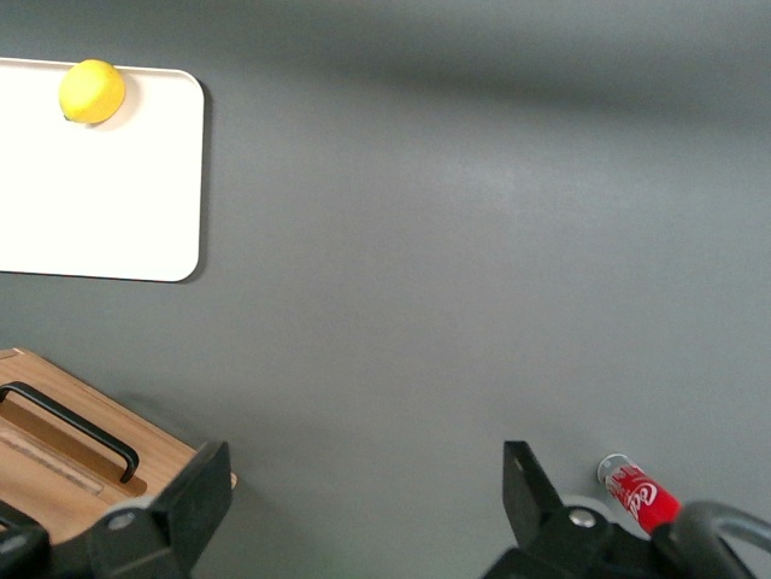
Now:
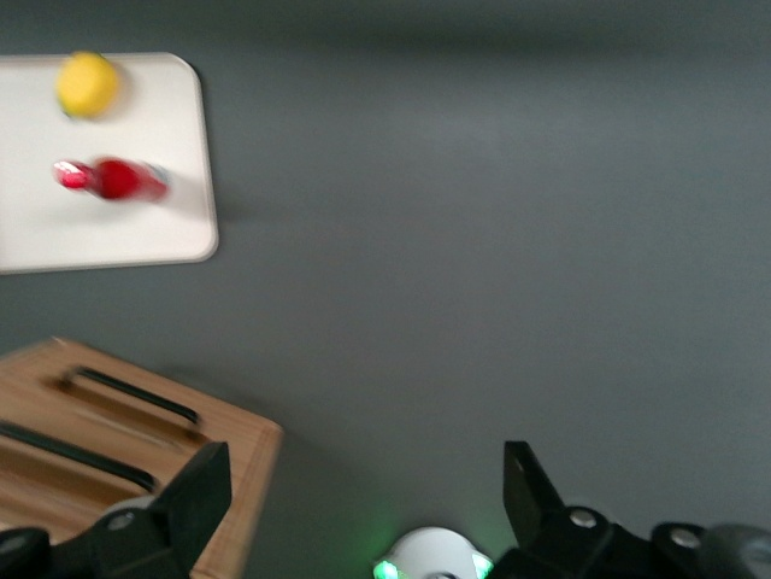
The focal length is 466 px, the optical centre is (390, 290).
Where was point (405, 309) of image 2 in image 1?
[394, 364]
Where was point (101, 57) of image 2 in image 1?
[113, 68]
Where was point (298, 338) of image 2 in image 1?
[272, 381]
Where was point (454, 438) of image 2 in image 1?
[435, 519]
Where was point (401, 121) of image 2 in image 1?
[412, 161]
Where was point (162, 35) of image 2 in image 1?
[176, 52]
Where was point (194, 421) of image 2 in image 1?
[133, 461]
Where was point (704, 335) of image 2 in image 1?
[739, 437]
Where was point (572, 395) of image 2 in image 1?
[578, 487]
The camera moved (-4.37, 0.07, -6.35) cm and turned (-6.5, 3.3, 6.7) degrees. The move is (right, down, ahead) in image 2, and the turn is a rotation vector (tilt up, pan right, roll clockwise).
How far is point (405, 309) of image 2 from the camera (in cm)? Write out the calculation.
Match in image 1: (394, 364)
Lens distortion: small
With the camera's turn undone = (394, 364) rotated by (6.5, -3.3, -6.7) degrees = (373, 311)
Disparity in x = 373 - 405 = -32 px
Pixels from centre = 373 - 390 = -17 px
Depth = (focal length * move right - pixels from centre * move ahead) / disparity = (466 * (-4.37) - (-17) * (-6.35)) / (-32) = (-2036.42 - 107.95) / (-32) = -2144.37 / (-32) = 67.0 cm
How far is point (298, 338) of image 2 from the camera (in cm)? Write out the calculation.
Match in image 1: (272, 381)
Lens distortion: small
With the camera's turn undone = (272, 381) rotated by (6.5, -3.3, -6.7) degrees = (254, 343)
Disparity in x = 254 - 298 = -44 px
Pixels from centre = 254 - 390 = -136 px
Depth = (focal length * move right - pixels from centre * move ahead) / disparity = (466 * (-4.37) - (-136) * (-6.35)) / (-44) = (-2036.42 - 863.6) / (-44) = -2900.02 / (-44) = 65.9 cm
